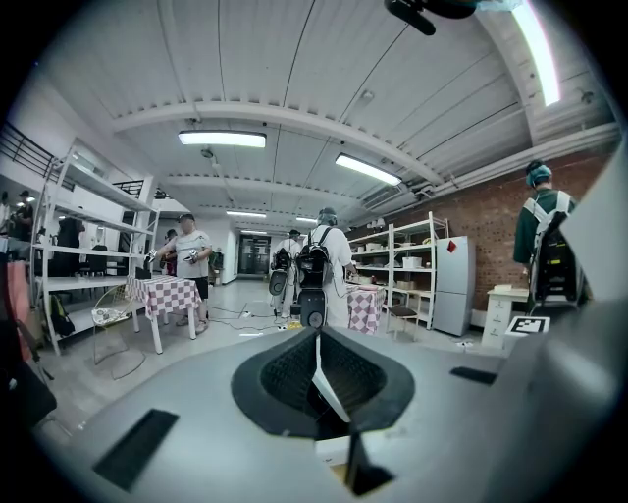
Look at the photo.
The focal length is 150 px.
From where this photo was taken, how far away is point (210, 279), in meters?
4.79 meters.
From where this photo was taken, how far away is point (230, 291), in meters?
4.31 meters.
From where this photo was taken, how far away is point (271, 205), in meters?
4.55 meters.
From where this photo was taken, how far away is point (221, 249), in meters?
4.98 meters.
From where this photo was taken, how far away is point (197, 315), in meters?
1.73 meters.
